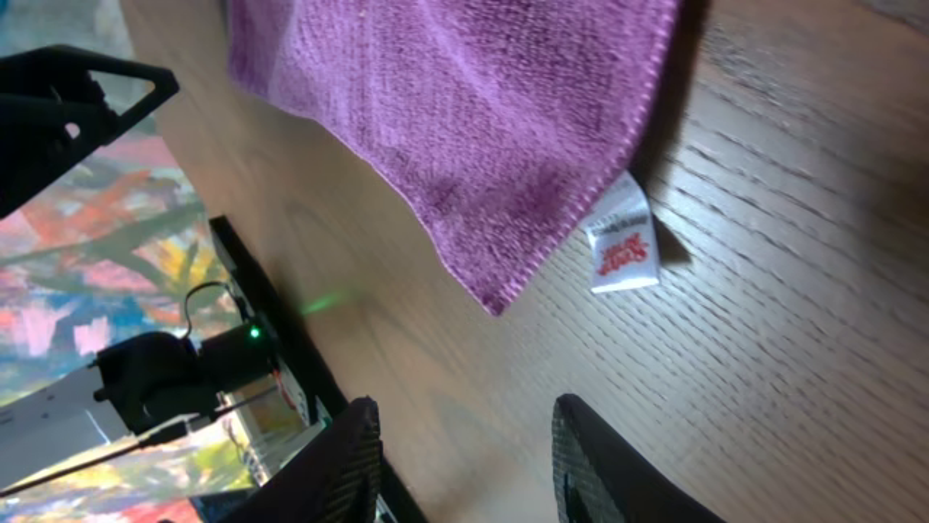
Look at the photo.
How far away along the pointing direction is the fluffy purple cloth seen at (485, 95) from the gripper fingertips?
9 centimetres from the fingertips.
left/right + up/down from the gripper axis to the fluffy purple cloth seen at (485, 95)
It's 1 centimetre to the right and 6 centimetres up.
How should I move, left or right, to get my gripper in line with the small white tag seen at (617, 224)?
Right!
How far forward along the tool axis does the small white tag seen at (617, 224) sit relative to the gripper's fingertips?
I'd say 5 centimetres.
